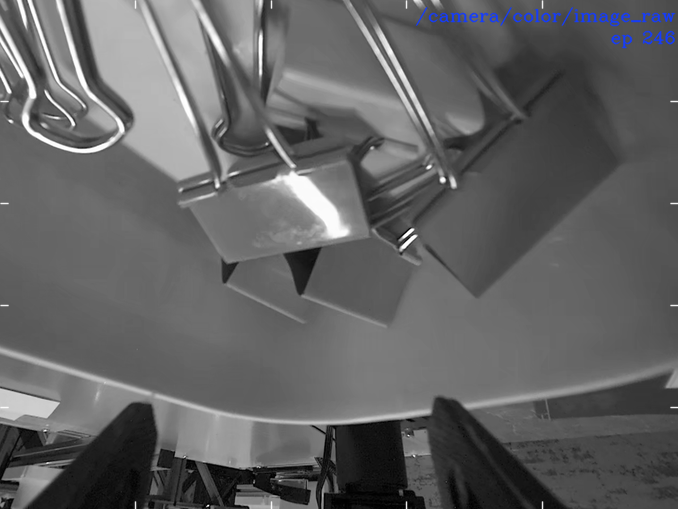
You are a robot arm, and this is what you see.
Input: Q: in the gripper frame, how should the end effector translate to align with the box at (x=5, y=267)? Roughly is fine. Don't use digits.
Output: left by nine centimetres, up by three centimetres
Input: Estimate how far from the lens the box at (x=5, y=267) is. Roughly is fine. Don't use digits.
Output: eleven centimetres
